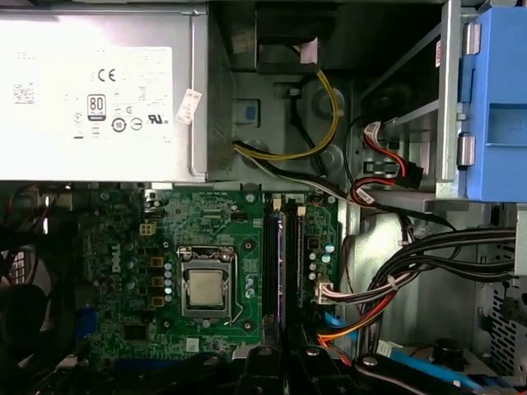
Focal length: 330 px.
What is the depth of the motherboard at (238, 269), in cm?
30.4
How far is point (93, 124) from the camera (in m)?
0.150
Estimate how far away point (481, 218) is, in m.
0.252
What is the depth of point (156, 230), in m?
0.296
